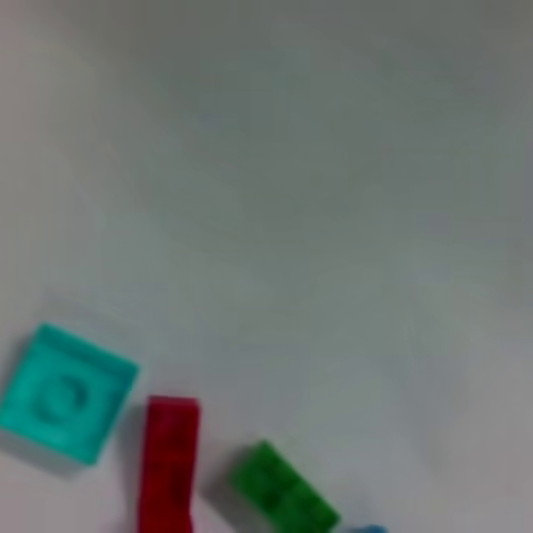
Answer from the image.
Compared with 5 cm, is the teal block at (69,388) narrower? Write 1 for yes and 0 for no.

1

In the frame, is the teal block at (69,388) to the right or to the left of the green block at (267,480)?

left

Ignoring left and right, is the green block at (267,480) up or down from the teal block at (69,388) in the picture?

down

